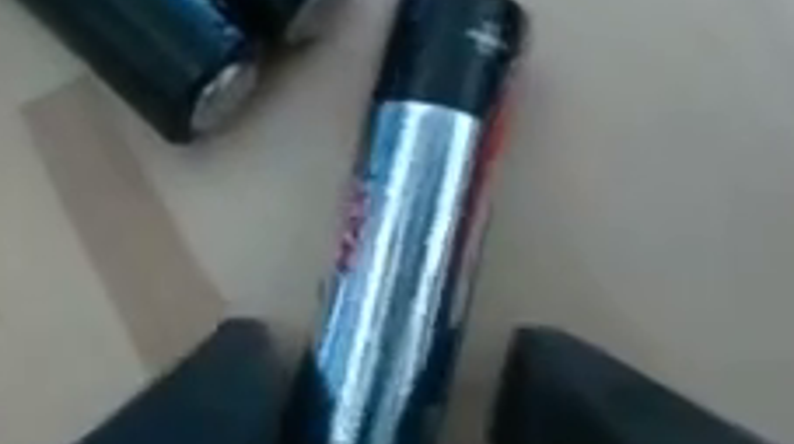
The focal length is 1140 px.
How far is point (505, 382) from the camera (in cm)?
9.8
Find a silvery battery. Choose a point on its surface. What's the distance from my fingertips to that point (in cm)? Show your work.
Where the fingertips would meet: at (401, 387), depth ~ 11.0 cm
Silvery battery: at (400, 239), depth ~ 9.3 cm
Forward = object depth - fingertip depth = 9.3 - 11.0 = -1.7 cm
Right of the fingertips ~ -0.2 cm
Down from the fingertips ~ -1.5 cm
Distance = sqrt(forward**2 + right**2 + down**2) = sqrt((-1.7)**2 + (-0.2)**2 + (-1.5)**2) = 2.3 cm
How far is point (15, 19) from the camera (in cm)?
10.3
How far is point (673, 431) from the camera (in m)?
0.080
